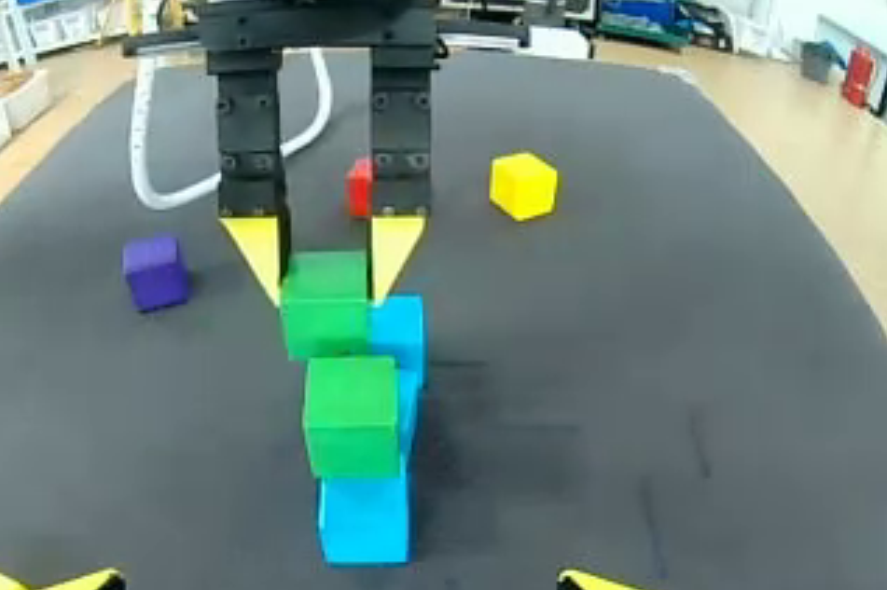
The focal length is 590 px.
[request] If this scene were split into depth-ordered layers for compositing, would the layer for the green cube at (x=353, y=392) sit below the layer for the purple cube at (x=155, y=269)?
A: no B: yes
[reply] A: no
[request] With y growing downward, would a filter keeping objects whose y is greater than the y of the green cube at (x=353, y=392) keep the blue cube at (x=365, y=518)?
A: no B: yes
[reply] B: yes
[request] Assuming identical actual sizes, which would cover fewer pixels: the purple cube at (x=155, y=269) or the blue cube at (x=365, y=518)?
A: the purple cube B: the blue cube
[reply] A: the purple cube
[request] If a horizontal line sweeps down the photo from its top edge, which would it touch first, the purple cube at (x=155, y=269) or the green cube at (x=353, y=392)?
A: the purple cube B: the green cube
[reply] A: the purple cube
[request] Does a band rising from the image's bottom edge touch the yellow cube at (x=521, y=185) before it touches the blue cube at (x=365, y=518)?
A: no B: yes
[reply] A: no
[request] Hauling the green cube at (x=353, y=392) over to the purple cube at (x=155, y=269), which side of the green cube at (x=353, y=392) is the leading side, right or left?
A: left B: right
[reply] A: left
